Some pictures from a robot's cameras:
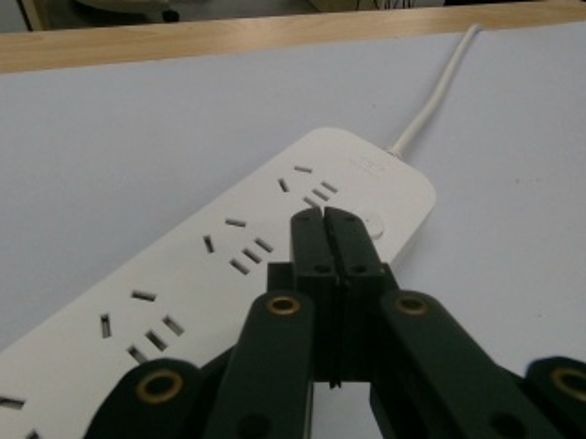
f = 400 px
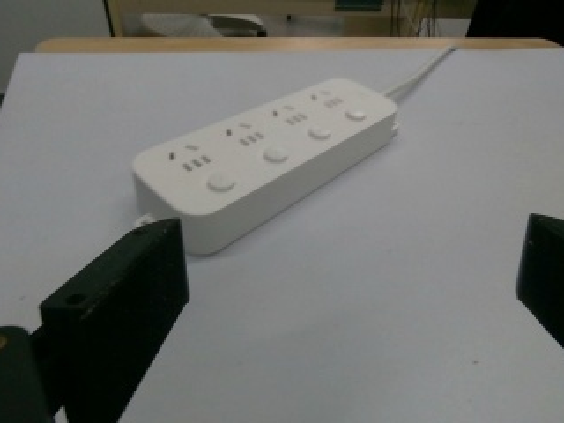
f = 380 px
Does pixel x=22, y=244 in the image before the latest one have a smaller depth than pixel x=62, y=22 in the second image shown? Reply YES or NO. YES.
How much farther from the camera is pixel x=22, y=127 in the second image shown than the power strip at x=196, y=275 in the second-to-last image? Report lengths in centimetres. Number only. 15
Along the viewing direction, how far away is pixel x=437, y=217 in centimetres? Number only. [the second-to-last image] 21
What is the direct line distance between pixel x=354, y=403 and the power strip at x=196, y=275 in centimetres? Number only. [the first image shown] 7
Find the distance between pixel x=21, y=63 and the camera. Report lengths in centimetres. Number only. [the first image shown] 27
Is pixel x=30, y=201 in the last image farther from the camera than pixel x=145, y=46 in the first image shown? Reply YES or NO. NO.
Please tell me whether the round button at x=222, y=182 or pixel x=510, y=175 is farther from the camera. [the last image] pixel x=510, y=175
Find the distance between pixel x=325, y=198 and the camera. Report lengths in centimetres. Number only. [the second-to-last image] 16
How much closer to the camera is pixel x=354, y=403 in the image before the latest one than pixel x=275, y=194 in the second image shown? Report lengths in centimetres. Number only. 9
